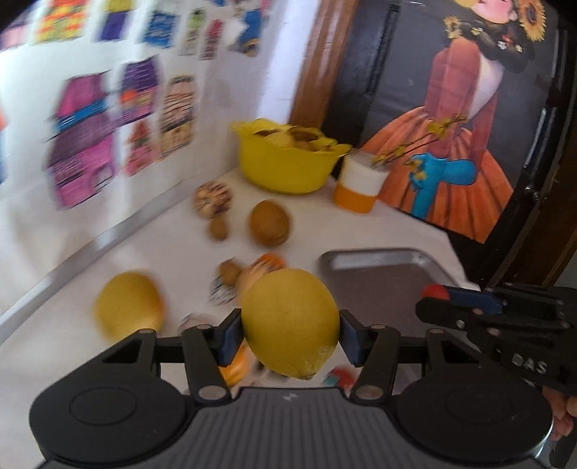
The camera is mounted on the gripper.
A gripper closing on the small brown fruit near 269,222 needs an opening of about 5.3 centimetres.
The image puts the small brown fruit near 269,222 at a depth of 30.9 centimetres.
The Euclidean distance from the metal tray near 379,285 to the small brown fruit near 269,222 measures 15.7 centimetres.
